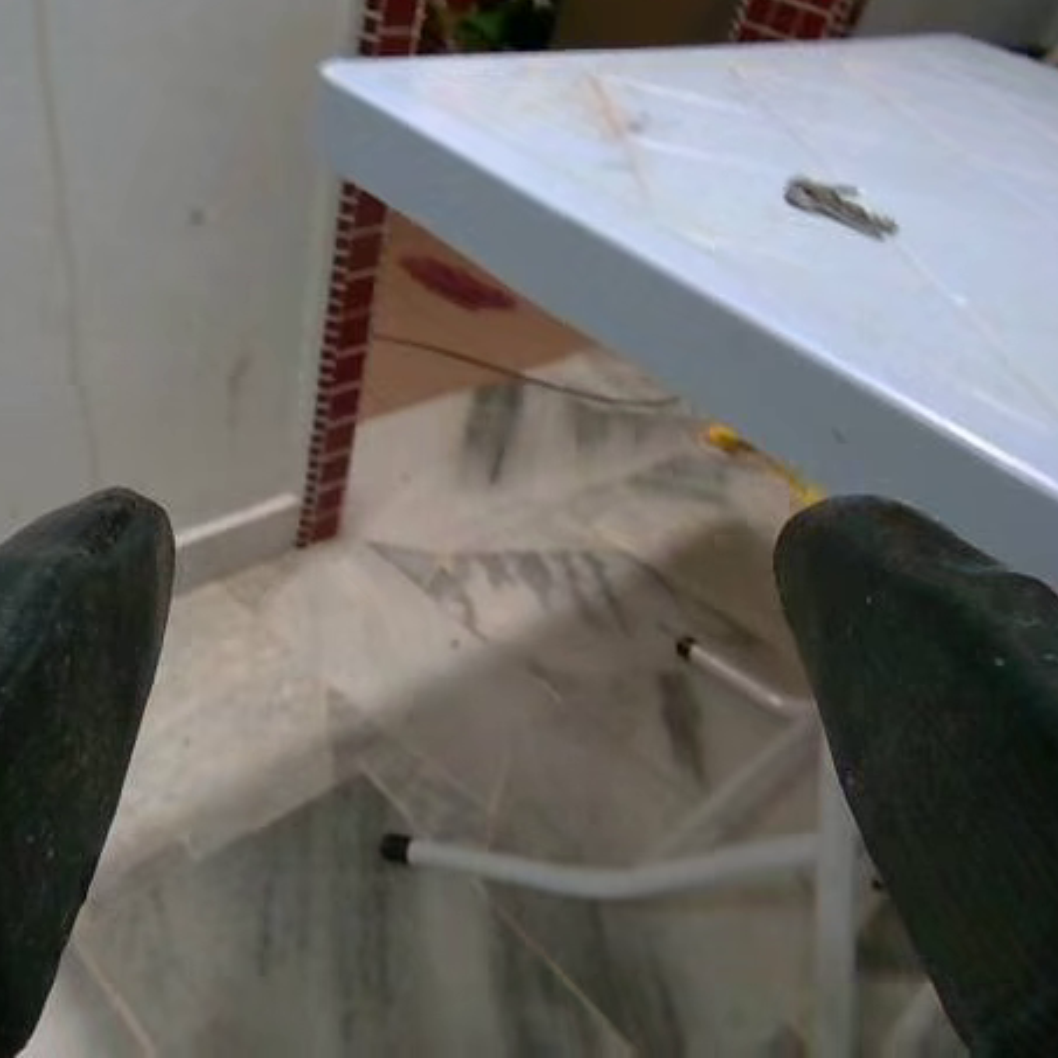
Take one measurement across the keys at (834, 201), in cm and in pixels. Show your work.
True size ≈ 4.9 cm
Edges: (789, 184), (895, 225)
Size in pixels = √((895 − 789)² + (225 − 184)²) = 114 px
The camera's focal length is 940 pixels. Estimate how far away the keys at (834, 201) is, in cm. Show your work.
Depth = focal length × true size ÷ size in pixels = 940 × 4.9 ÷ 114 = 40.4 cm
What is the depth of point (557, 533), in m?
1.295
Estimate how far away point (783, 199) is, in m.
0.415
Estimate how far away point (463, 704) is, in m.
1.042
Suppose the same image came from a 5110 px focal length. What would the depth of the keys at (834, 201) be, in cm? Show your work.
Depth = focal length × true size ÷ size in pixels = 5110 × 4.9 ÷ 114 = 219.6 cm
